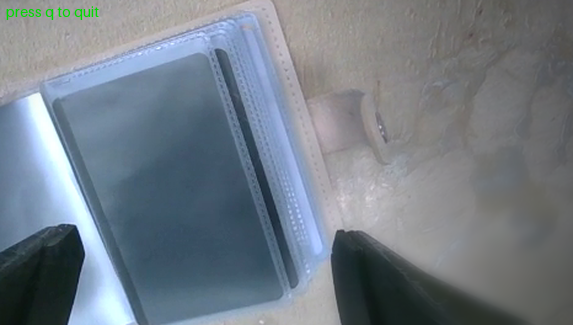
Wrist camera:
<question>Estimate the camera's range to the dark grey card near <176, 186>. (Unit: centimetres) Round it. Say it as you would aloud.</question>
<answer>seventeen centimetres</answer>
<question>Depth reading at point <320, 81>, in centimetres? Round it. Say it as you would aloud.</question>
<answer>twenty centimetres</answer>
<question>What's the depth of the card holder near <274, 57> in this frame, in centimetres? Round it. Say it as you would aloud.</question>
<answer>nineteen centimetres</answer>
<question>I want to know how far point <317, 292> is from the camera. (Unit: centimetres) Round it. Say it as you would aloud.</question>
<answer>twenty-two centimetres</answer>
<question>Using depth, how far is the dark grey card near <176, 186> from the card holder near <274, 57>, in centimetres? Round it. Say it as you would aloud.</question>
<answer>six centimetres</answer>
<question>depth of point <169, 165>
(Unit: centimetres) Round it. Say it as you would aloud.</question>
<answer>seventeen centimetres</answer>
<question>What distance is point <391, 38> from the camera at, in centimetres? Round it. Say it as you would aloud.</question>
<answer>twenty centimetres</answer>
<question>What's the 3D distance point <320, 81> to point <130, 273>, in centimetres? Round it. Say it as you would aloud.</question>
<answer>ten centimetres</answer>
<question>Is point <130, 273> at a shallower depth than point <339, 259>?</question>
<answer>no</answer>
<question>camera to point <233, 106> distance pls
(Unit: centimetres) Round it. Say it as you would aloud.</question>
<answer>seventeen centimetres</answer>
